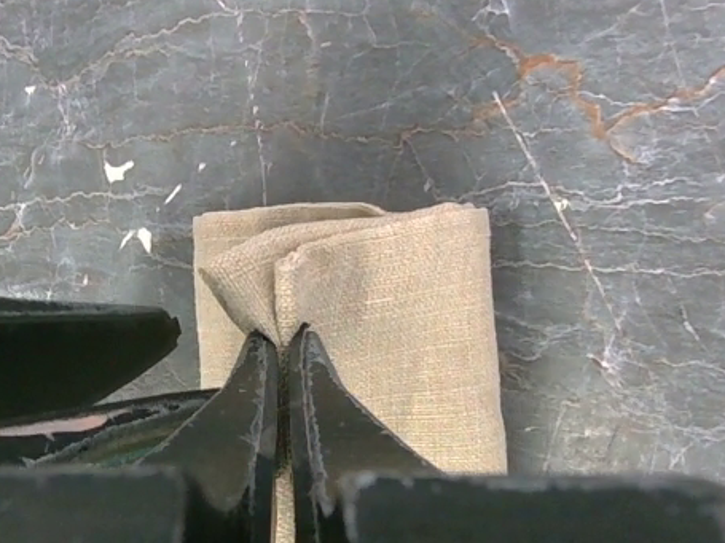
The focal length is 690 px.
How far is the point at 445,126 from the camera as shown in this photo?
20.0 centimetres

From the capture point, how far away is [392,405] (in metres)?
0.165

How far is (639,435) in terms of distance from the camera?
189mm

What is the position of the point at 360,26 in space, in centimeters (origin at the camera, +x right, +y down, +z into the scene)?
(-0.1, -7.3, 20.5)

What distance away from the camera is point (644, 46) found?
0.189 meters

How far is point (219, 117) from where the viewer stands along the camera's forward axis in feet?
0.703

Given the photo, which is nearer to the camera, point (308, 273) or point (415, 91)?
point (308, 273)

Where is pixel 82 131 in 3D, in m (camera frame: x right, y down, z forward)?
(-0.095, -0.048, 0.225)

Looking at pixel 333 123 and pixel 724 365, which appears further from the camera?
pixel 333 123

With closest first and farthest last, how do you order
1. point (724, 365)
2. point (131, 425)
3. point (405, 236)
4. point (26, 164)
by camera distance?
point (131, 425), point (405, 236), point (724, 365), point (26, 164)

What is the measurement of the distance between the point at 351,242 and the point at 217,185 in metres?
0.079

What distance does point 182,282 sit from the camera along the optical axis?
0.217m

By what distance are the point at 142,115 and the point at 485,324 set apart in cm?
13.0

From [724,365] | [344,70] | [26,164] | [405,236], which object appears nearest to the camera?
[405,236]

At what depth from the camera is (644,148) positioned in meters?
0.189

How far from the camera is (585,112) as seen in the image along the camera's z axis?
0.192 meters

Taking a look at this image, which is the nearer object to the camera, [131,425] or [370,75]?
[131,425]

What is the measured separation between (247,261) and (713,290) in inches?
4.77

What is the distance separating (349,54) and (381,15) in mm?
15

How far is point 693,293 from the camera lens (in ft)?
0.612

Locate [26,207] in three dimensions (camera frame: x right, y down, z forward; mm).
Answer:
(-117, -22, 229)

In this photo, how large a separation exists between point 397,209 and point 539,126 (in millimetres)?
45

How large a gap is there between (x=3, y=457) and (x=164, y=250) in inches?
4.63
